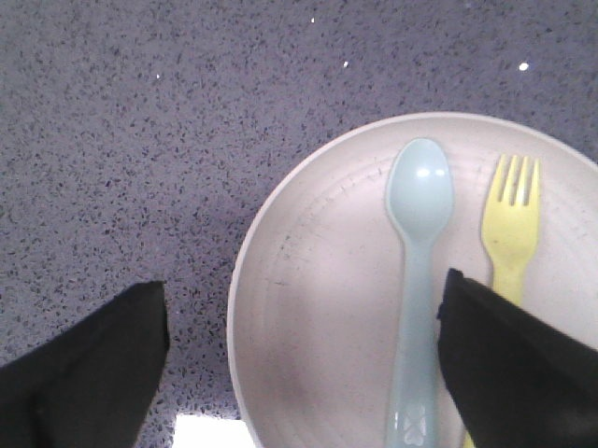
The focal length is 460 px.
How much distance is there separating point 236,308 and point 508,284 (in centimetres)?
12.9

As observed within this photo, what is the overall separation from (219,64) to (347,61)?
78mm

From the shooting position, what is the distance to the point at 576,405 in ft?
0.219

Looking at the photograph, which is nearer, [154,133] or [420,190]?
[420,190]

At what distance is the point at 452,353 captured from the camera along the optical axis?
10.3cm

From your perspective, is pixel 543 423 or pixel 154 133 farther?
pixel 154 133

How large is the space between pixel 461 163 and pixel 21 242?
242mm

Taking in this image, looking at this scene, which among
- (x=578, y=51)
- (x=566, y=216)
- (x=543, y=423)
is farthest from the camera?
(x=578, y=51)

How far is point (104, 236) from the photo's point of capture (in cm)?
25.0

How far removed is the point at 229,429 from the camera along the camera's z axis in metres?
0.216

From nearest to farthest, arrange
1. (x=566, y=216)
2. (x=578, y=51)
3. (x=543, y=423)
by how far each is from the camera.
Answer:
(x=543, y=423)
(x=566, y=216)
(x=578, y=51)

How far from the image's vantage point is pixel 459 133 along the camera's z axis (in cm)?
23.7

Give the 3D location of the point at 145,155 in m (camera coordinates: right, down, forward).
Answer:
(-0.089, -0.028, 0.264)

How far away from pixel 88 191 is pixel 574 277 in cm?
25.9

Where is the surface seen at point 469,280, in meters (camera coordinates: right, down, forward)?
(0.039, 0.018, 0.105)

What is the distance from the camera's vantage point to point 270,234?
0.747 ft

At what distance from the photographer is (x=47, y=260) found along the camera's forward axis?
249 mm

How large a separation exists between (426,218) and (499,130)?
0.187 ft

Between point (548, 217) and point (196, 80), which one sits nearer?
point (548, 217)

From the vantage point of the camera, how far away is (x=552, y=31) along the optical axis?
0.271 metres

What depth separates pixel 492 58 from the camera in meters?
0.268

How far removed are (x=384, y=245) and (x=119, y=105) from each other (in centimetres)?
17.7

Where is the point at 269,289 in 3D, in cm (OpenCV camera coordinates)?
(-1.5, 4.3, 22.9)
